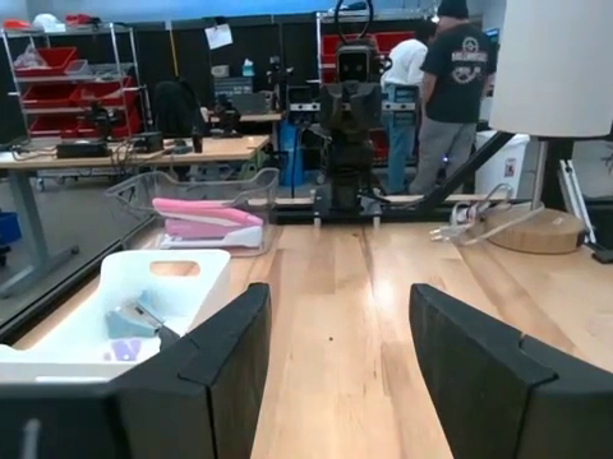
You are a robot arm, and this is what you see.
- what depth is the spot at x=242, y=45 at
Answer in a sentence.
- From the lens, the spot at x=242, y=45 is about 179.0 inches away.
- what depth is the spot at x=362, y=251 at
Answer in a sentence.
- From the lens, the spot at x=362, y=251 is about 25.0 inches away.
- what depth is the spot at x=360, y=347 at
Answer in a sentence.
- From the lens, the spot at x=360, y=347 is about 16.1 inches away.
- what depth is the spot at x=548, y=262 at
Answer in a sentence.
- From the lens, the spot at x=548, y=262 is about 22.6 inches away.
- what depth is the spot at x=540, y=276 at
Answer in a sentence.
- From the lens, the spot at x=540, y=276 is about 21.2 inches away.
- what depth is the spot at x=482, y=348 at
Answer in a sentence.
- From the lens, the spot at x=482, y=348 is about 2.8 inches away.
